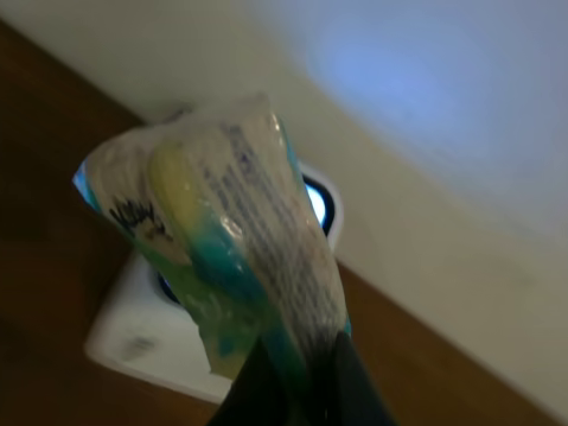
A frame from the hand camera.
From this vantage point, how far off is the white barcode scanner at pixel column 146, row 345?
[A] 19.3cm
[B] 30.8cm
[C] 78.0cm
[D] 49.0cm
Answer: [A] 19.3cm
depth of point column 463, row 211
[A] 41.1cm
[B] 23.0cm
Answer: [B] 23.0cm
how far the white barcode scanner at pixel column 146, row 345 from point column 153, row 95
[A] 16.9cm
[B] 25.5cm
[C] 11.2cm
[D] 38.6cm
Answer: [A] 16.9cm
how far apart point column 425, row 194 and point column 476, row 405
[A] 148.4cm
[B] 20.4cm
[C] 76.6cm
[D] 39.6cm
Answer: [B] 20.4cm
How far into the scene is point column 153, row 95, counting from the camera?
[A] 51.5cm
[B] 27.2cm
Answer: [B] 27.2cm
